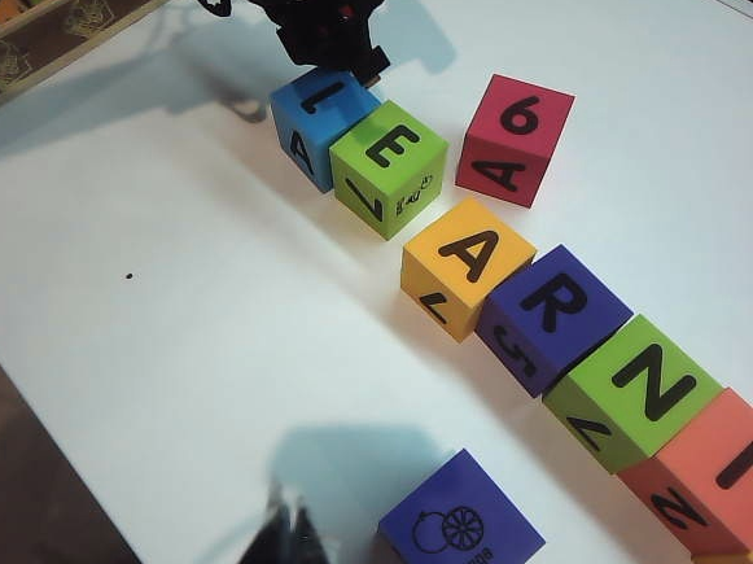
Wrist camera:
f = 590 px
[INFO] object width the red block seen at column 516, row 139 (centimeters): 5.1
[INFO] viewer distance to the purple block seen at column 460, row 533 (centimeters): 25.5
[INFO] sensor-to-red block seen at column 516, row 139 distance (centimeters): 34.2
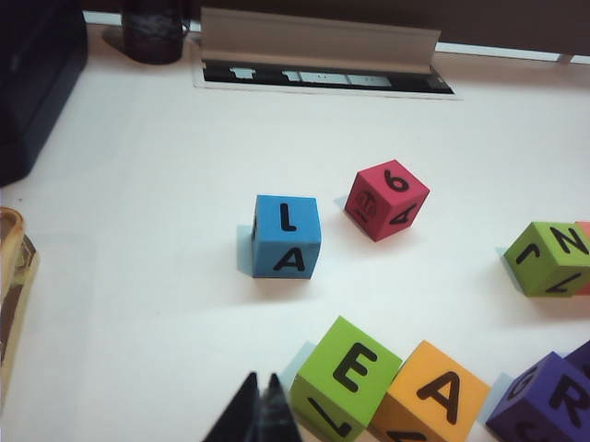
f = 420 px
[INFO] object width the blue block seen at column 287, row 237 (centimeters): 5.4
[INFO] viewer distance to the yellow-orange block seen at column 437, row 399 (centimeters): 25.3
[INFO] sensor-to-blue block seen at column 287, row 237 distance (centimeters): 32.2
